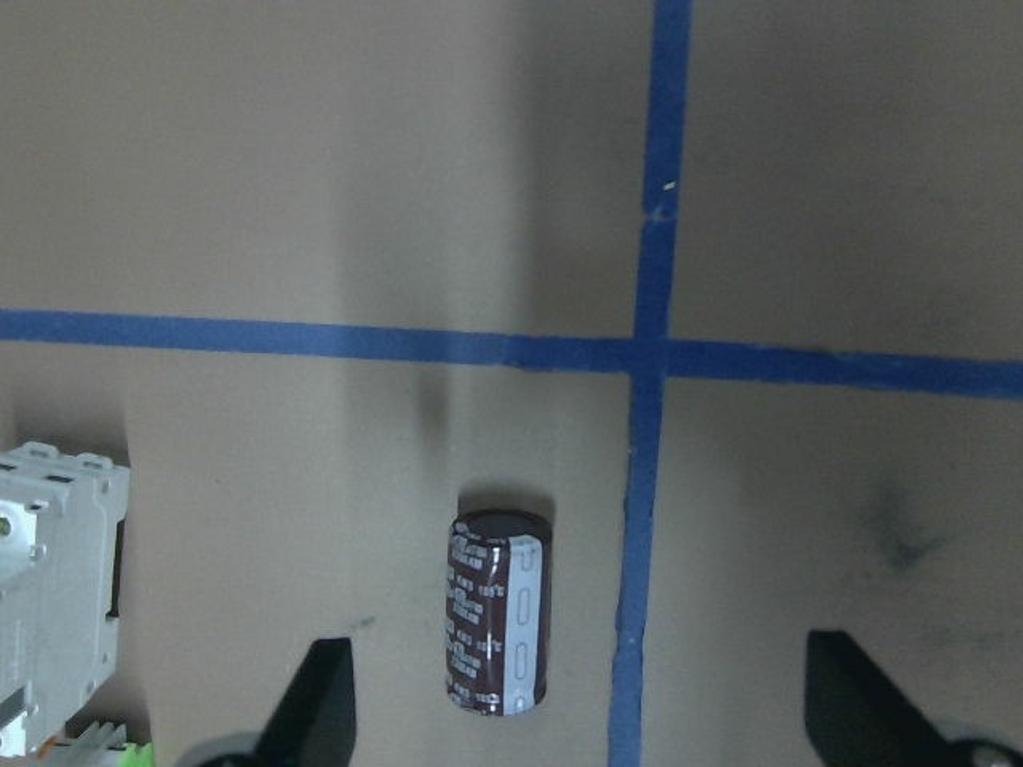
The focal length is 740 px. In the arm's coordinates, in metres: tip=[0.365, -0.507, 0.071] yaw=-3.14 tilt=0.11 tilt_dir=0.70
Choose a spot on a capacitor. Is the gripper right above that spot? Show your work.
Capacitor: pixel (499, 611)
Where the gripper would land: (575, 536)
Offset right in the image: about -0.020 m
Offset up in the image: about -0.009 m
Image right, in the arm's axes = (cos(yaw), sin(yaw)) = (cos(-3.14), sin(-3.14)) = (-1.000, -0.002)
Image up, in the arm's axes = (-sin(yaw), cos(yaw)) = (0.002, -1.000)
Move = offset right * image right + offset up * image up = -0.020 * (-1.000, -0.002) + (-0.009) * (0.002, -1.000) = (0.020, 0.009) m
Goal = tip + move = (0.365, -0.507) + (0.020, 0.009) = (0.385, -0.498) m
Distance to move = sqrt(0.020^2 + 0.009^2) = 0.022 m
Lined up (within 0.02 m)? 0.022 >= 0.02, so no
